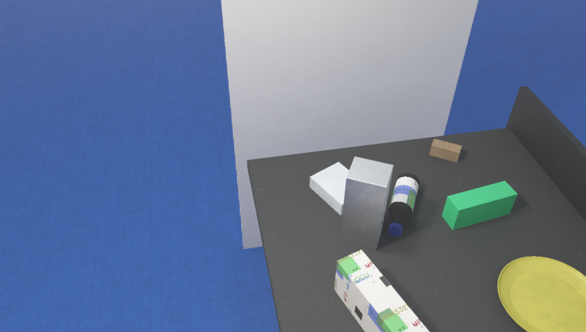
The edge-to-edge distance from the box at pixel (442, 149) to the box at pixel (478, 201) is 0.151 m.
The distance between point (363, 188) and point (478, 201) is 0.303 m.
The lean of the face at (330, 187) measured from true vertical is 90°.
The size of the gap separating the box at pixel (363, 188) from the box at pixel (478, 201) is 0.149 m.
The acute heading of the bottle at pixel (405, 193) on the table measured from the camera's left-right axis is 71°.
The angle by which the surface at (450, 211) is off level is 90°.
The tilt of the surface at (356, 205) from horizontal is 90°.
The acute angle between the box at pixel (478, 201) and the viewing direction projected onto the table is 70°.
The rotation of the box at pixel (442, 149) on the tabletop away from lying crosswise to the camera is 23°.
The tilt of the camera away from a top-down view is 48°.
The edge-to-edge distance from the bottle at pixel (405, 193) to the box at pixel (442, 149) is 0.148 m.
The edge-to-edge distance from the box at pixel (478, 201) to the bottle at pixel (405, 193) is 0.067 m.
